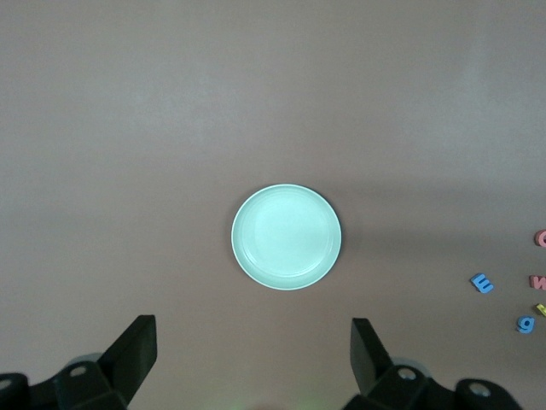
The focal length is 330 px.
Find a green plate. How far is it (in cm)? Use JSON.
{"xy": [287, 230], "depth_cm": 61.9}
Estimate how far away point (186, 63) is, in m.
0.573
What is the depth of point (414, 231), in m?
0.612
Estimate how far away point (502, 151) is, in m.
0.579
